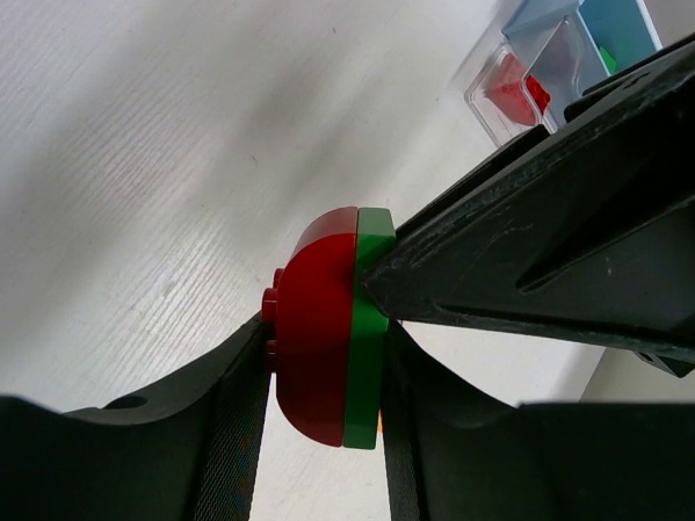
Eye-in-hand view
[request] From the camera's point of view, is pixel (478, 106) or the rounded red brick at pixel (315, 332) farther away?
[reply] Probably pixel (478, 106).
